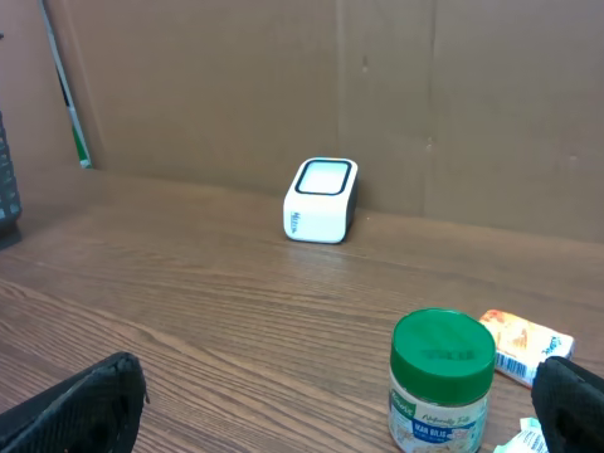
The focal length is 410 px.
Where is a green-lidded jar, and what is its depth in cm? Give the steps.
Pixel: (442, 344)
Edges: (391, 379), (491, 382)
Size in the image = sqrt((491 - 391)^2 + (382 - 379)^2) = 100 px
Physical size: about 6.1 cm
Distance from the camera = focal length * physical size / size in the image = 410 * 6.1 / 100 = 25.0 cm
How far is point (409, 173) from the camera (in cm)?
62.8
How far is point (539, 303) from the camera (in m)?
0.429
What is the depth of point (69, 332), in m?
0.405
